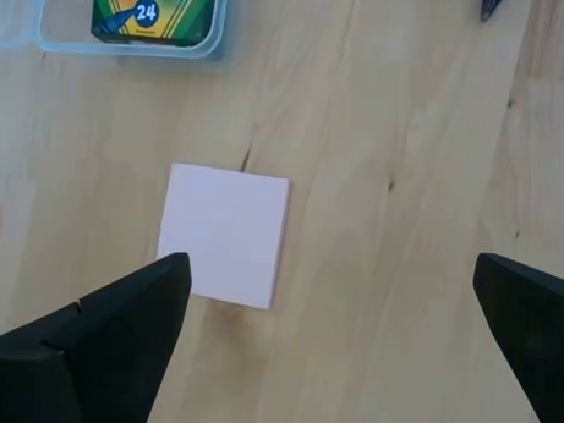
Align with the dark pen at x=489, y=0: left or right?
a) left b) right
b

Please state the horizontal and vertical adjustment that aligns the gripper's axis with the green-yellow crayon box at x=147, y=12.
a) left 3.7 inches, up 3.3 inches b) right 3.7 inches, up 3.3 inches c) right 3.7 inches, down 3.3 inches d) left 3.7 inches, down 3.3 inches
a

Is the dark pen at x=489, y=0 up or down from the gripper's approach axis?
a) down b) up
b

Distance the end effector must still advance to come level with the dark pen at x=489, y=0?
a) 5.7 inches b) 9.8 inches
a

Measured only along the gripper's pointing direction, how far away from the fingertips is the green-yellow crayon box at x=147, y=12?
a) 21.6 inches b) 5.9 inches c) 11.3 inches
b

